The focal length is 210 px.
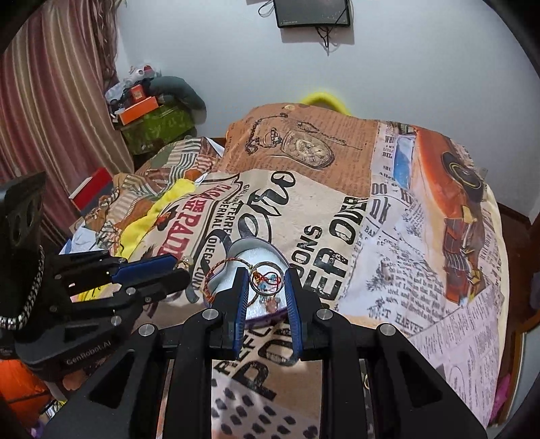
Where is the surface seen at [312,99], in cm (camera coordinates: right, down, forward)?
(29.6, -74.6, 107.8)

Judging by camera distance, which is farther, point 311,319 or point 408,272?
point 408,272

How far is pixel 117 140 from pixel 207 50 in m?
1.001

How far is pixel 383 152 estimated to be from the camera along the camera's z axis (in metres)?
0.484

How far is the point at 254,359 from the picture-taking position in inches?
6.34

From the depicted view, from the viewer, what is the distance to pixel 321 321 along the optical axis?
0.241 ft

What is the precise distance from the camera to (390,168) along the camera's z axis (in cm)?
44.5

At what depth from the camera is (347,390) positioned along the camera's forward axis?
41 mm

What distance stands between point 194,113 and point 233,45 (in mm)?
689

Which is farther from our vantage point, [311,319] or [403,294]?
[403,294]

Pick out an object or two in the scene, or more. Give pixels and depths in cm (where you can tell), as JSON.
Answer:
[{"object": "tin", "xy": [236, 250], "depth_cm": 24.5}, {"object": "silver ring", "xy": [266, 282]}, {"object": "striped curtain", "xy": [57, 94]}]

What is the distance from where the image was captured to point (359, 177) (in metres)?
0.392

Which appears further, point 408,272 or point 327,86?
point 327,86

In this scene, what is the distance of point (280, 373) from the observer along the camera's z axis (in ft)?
0.471

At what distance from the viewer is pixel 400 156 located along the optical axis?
0.458 metres

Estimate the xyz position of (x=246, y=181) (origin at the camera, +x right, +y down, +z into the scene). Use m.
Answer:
(-0.032, -0.083, 0.410)

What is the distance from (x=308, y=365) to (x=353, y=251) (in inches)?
6.27

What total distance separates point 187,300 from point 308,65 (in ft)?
4.246
